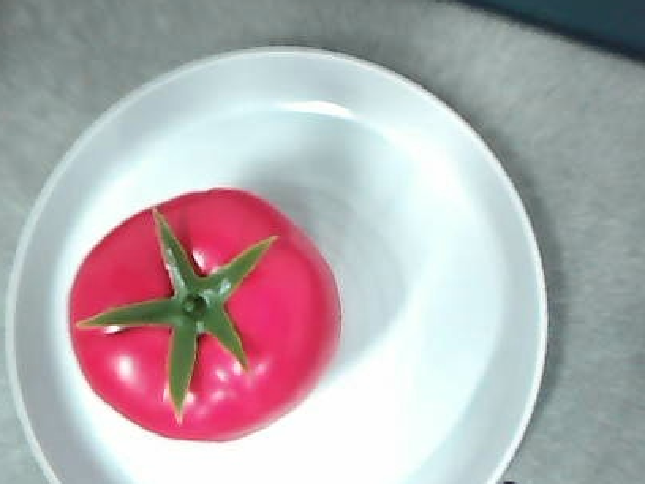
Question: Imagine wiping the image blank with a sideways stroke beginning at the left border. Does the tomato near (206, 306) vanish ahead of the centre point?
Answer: yes

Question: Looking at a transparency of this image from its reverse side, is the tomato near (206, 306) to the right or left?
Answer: right

